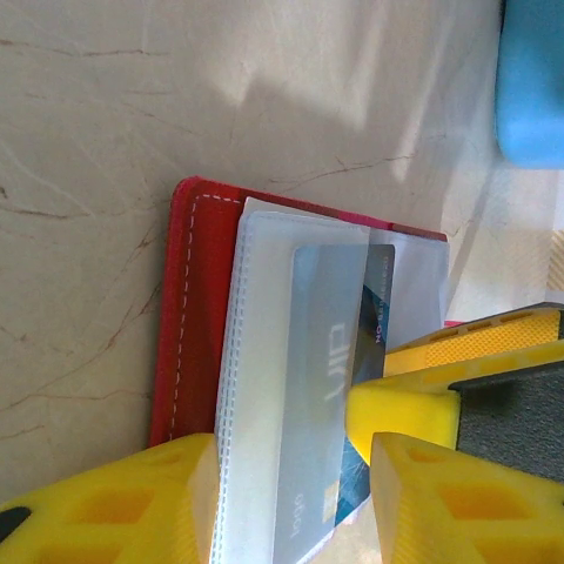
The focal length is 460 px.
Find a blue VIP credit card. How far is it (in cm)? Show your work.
Pixel: (341, 281)
Edge pixels: (323, 539), (344, 246)
Span in the image = sqrt((344 - 323)**2 + (539 - 246)**2) = 294 px
True span ~ 8.5 cm
Depth = focal length * true span / span in the image = 460 * 8.5 / 294 = 13.3 cm
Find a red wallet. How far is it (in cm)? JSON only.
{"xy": [206, 206], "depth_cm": 8.4}
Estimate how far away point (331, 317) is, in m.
0.120
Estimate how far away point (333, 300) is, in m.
0.119
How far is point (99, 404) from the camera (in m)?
0.080
